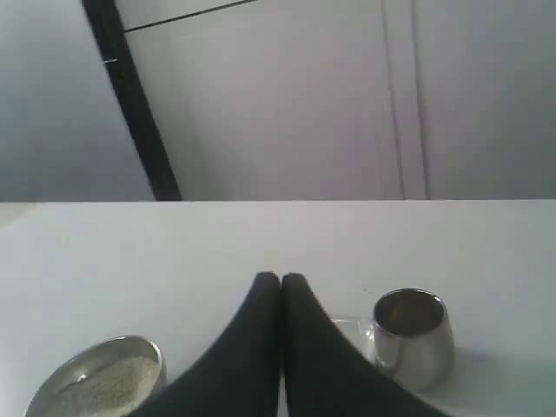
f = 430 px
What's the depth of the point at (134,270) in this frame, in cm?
77.4 centimeters
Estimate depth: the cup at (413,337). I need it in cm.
40.0 centimeters
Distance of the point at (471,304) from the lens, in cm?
52.2 centimeters
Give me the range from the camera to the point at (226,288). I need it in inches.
26.0 inches
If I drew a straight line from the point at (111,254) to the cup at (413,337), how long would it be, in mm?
638 millimeters
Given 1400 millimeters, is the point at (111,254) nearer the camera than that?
yes
